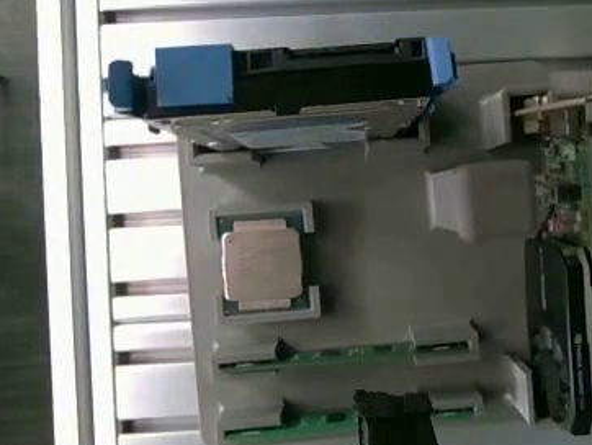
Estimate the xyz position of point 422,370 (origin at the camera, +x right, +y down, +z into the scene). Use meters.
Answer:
(0.073, 0.084, 0.369)

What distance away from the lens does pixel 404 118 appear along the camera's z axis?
0.265 meters

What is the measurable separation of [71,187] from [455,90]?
9.13 inches

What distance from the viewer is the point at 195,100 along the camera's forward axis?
0.221m

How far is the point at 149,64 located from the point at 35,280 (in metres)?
0.990

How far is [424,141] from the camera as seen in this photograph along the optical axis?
33.0 cm

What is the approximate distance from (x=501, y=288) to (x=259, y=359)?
0.142 meters

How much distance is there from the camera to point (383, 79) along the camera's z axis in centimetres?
22.0

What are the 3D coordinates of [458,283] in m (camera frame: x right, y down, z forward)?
(0.094, 0.035, 0.368)

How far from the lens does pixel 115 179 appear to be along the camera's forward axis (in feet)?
1.271

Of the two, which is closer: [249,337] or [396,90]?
[396,90]

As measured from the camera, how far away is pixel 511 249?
36.5cm

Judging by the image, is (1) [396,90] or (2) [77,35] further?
(2) [77,35]

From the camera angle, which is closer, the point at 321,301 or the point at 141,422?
the point at 321,301

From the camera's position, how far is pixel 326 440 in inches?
14.95

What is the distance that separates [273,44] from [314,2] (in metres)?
0.035

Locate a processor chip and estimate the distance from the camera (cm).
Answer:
[264, 262], 36.0 cm

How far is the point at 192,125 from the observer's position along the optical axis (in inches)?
9.61
